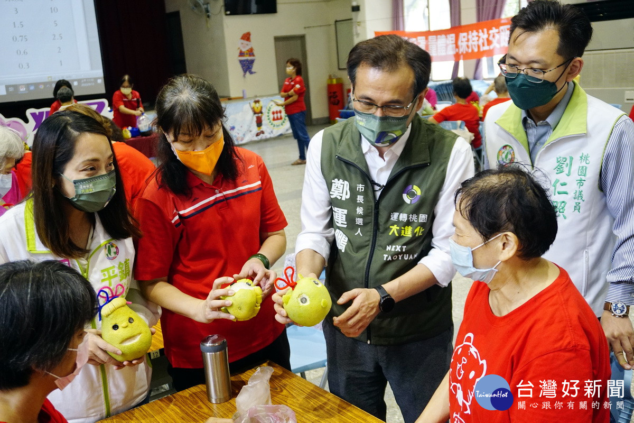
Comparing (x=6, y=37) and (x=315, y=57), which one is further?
(x=315, y=57)

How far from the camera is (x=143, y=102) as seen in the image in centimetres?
1381

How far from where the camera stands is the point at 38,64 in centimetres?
786

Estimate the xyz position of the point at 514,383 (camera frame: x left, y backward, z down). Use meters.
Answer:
(-0.42, -1.18, 0.37)

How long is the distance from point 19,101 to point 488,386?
11.4 metres

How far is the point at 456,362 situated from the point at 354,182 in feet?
2.07

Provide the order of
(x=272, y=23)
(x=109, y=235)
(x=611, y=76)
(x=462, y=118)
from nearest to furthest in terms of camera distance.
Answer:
(x=109, y=235), (x=611, y=76), (x=462, y=118), (x=272, y=23)

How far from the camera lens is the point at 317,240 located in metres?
1.82

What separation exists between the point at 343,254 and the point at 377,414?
59 cm

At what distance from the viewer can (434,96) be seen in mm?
8414

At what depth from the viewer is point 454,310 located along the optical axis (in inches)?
149

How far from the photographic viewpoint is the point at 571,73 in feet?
5.86

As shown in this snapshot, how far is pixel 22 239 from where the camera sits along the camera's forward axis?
1.51m

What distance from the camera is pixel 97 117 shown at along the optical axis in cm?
204

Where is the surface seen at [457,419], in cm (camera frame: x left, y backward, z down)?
(-34, -135, 51)

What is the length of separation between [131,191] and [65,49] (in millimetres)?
6220

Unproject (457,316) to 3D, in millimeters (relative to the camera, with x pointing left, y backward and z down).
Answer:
(-943, -3686, 706)

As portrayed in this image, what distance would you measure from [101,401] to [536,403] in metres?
1.19

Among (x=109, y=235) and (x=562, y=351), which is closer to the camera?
(x=562, y=351)

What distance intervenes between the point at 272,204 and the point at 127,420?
821 mm

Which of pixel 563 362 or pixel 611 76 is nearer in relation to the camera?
pixel 563 362

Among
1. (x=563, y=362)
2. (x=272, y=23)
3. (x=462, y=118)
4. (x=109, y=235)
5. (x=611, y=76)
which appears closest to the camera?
(x=563, y=362)

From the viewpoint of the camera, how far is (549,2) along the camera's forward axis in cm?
174
